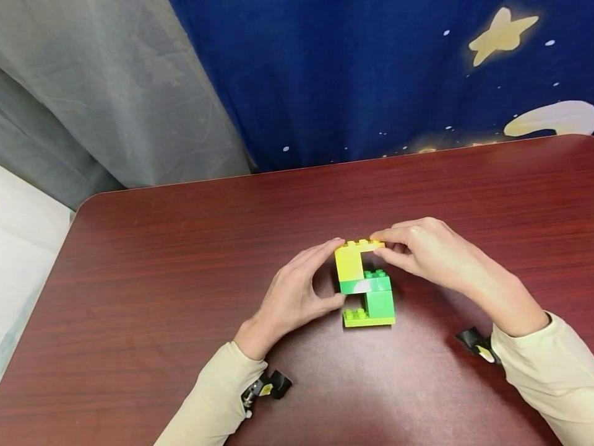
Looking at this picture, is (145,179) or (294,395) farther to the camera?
(145,179)

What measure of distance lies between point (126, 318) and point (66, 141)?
411mm

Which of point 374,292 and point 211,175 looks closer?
point 374,292

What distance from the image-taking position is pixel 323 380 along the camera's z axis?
1.207ft

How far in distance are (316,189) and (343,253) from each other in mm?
204

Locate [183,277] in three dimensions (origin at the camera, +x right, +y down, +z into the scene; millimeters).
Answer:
(-186, 99, 475)

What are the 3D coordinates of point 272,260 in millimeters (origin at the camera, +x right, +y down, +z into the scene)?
(-40, 67, 469)

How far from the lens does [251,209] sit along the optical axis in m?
0.532

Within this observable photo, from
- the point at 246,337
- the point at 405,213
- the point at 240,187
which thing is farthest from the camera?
the point at 240,187

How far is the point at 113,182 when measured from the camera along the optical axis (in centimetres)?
65.4

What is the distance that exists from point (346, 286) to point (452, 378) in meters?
0.168

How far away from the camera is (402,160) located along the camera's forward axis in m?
0.557

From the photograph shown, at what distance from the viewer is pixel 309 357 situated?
0.383m

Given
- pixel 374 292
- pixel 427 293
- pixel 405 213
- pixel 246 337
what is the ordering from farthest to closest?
pixel 405 213 > pixel 427 293 > pixel 374 292 > pixel 246 337

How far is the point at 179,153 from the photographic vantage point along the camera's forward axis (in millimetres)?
518

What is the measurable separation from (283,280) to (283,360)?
5.26 inches

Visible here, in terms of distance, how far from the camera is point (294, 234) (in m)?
0.491

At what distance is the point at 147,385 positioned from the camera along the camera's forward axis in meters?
0.388

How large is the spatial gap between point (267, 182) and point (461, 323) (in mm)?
400

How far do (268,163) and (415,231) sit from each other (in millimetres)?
344

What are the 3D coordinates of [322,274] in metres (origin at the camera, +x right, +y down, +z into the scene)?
(0.038, 0.084, 0.434)

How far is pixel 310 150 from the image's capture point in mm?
537

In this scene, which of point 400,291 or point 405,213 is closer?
point 400,291
